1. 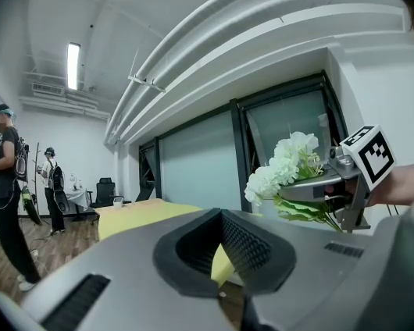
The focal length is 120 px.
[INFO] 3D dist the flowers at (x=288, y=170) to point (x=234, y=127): 101 cm
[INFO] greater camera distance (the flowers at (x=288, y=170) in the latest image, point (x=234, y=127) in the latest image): point (x=234, y=127) in the latest image
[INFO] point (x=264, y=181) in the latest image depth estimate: 20 cm
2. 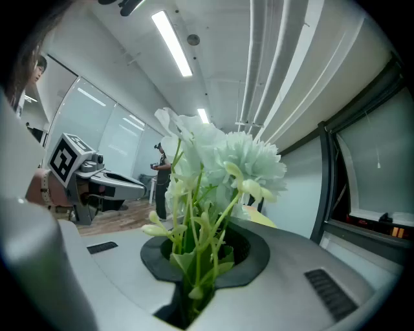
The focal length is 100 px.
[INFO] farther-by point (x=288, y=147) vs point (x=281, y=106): 44 cm
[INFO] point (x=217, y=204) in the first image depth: 142 cm
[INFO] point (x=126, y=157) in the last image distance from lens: 228 cm
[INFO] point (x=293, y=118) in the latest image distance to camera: 75 cm
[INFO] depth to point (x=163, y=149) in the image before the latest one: 220 cm
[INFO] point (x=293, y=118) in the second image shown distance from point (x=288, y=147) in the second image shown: 71 cm
